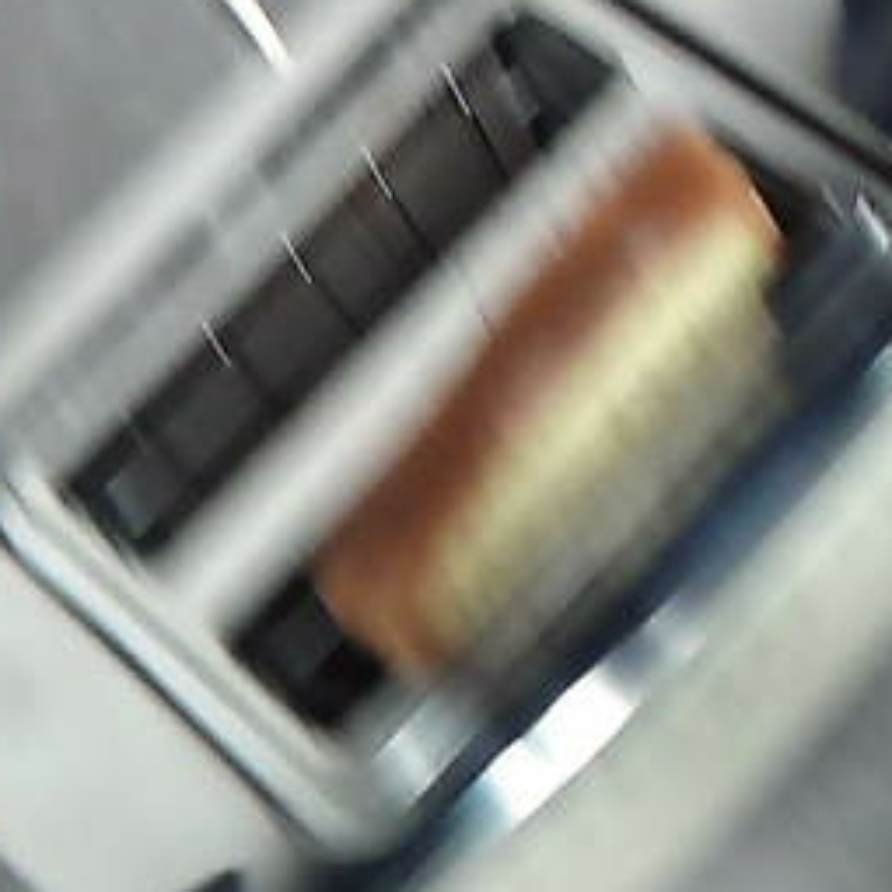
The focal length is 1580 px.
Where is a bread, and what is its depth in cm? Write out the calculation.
Location: (571, 439)
Endpoints: (385, 663), (761, 203)
Size in the image = √((761 - 385)² + (663 - 203)²) = 594 px
Real size ≈ 11.0 cm
Distance from the camera = focal length × real size / size in the image = 1580 × 11.0 / 594 = 29.3 cm
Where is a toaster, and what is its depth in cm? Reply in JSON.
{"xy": [89, 631], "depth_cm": 30.6}
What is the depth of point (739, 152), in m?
0.313
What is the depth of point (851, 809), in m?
0.447
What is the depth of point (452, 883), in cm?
28.1
